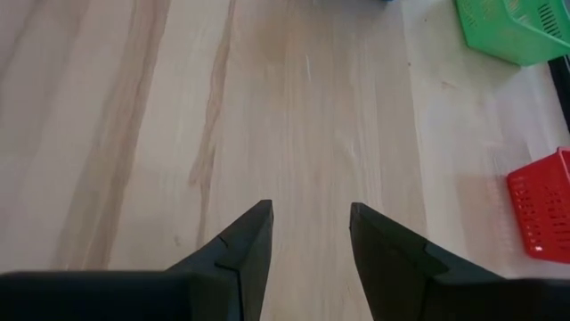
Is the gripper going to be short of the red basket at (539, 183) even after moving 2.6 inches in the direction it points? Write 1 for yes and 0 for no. 1
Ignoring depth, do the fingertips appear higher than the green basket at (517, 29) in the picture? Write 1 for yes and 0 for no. 0.
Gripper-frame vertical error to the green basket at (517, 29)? Up 3.2 inches.
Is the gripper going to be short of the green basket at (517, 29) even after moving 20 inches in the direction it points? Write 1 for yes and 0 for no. 0
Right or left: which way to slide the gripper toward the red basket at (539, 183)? Right.
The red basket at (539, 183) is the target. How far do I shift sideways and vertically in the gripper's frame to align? Right 9.3 inches, down 2.5 inches.
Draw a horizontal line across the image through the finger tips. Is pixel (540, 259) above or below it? Below.
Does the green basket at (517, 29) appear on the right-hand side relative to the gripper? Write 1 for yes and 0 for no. 1
